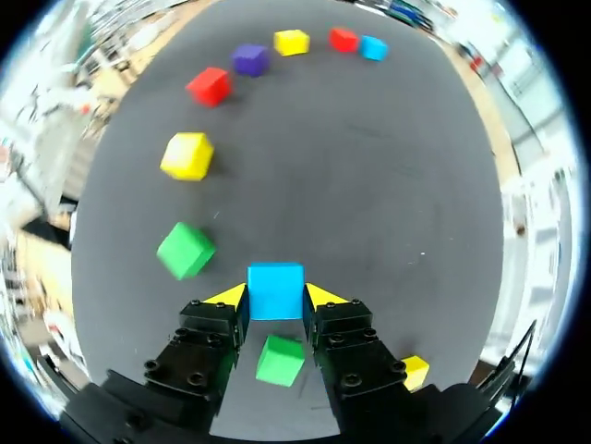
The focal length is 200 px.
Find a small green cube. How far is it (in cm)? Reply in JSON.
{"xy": [186, 250], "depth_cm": 12.9}
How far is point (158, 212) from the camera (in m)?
0.164
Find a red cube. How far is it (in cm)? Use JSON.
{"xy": [210, 87], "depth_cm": 16.0}
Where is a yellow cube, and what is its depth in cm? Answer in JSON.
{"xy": [189, 150], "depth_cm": 14.3}
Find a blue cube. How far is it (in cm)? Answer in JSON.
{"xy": [275, 284], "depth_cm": 9.5}
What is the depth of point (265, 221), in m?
0.164
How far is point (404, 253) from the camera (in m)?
0.159
